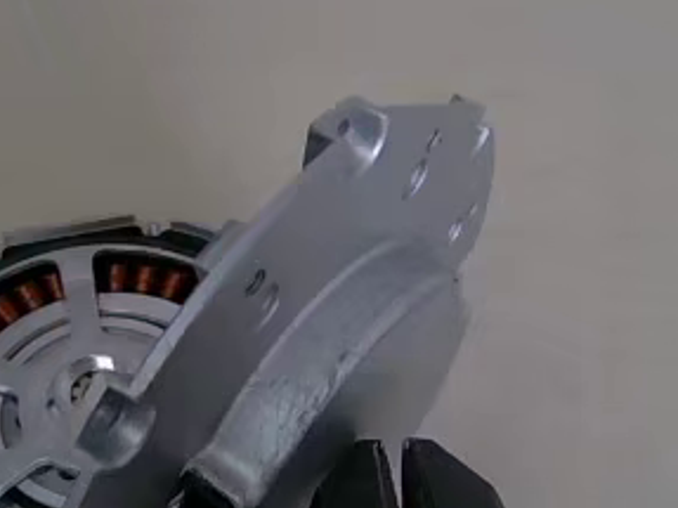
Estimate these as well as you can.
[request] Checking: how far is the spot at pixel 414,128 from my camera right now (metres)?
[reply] 0.10 metres.
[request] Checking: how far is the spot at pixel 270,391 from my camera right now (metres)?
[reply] 0.09 metres.
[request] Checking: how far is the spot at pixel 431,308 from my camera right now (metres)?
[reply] 0.11 metres.
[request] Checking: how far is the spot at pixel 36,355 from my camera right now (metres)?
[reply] 0.18 metres.
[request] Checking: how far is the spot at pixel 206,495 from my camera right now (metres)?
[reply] 0.09 metres.
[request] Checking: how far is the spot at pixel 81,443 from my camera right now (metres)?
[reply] 0.08 metres.
